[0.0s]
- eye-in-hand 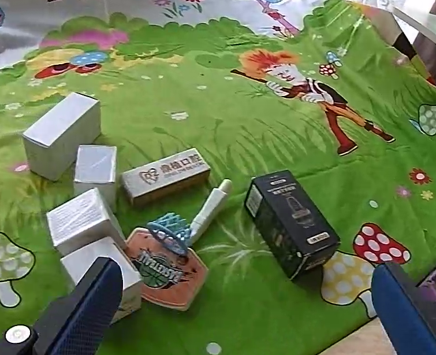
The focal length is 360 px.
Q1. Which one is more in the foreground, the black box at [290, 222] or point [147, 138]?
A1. black box at [290, 222]

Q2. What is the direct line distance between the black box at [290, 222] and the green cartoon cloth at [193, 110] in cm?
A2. 20.4

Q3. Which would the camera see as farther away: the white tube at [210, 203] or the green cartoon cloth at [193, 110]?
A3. green cartoon cloth

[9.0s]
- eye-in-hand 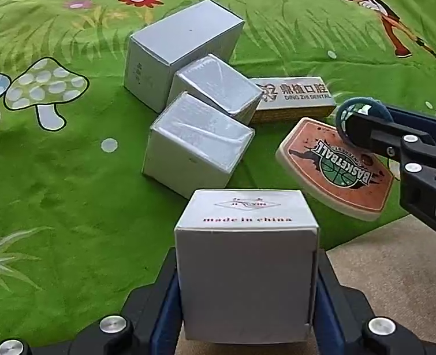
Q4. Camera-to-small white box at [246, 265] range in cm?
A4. 10.0

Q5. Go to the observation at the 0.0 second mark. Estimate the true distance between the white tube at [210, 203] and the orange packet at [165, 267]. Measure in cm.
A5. 7.4

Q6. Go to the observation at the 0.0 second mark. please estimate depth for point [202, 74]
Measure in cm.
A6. 48.4

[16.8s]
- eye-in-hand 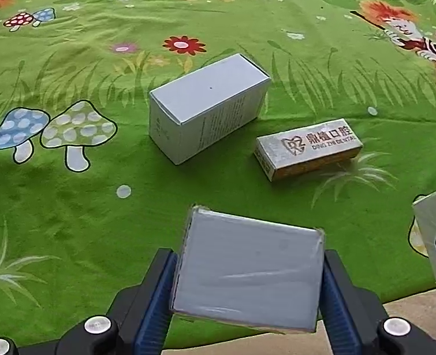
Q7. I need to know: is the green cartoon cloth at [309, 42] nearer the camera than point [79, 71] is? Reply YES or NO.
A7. NO.

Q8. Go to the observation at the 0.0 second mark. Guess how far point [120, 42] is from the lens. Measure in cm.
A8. 52.0

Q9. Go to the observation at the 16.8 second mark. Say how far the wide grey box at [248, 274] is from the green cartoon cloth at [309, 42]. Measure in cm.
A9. 32.8

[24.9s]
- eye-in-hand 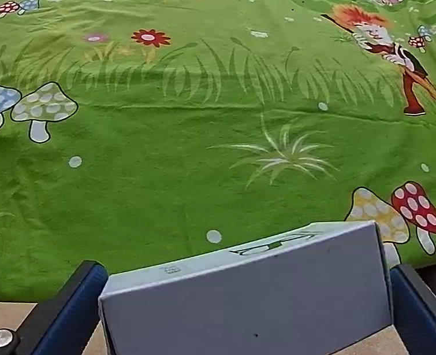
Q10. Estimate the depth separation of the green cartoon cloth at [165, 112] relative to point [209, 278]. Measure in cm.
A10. 20.1

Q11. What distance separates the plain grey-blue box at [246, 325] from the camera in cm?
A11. 8.8

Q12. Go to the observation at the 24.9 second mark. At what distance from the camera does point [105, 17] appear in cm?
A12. 35.6

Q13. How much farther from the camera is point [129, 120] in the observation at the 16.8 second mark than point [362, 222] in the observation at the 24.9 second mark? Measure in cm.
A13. 15.7

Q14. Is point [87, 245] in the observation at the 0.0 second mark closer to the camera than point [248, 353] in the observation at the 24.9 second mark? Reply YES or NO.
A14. NO.

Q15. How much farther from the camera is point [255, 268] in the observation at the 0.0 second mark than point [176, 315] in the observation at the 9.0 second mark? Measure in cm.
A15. 18.4

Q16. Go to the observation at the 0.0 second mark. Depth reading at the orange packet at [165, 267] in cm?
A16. 25.0

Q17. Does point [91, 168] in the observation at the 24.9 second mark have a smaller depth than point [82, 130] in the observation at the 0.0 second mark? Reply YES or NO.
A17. YES.

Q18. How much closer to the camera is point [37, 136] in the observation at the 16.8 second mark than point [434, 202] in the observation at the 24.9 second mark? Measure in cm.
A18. 5.2

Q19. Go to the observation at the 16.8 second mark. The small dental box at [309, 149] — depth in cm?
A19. 24.6

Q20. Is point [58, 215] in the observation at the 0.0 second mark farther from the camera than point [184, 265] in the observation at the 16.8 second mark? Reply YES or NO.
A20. YES.

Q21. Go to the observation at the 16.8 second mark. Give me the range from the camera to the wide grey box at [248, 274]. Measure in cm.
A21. 10.1

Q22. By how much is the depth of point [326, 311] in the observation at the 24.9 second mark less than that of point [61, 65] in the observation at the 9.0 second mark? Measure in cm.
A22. 13.4

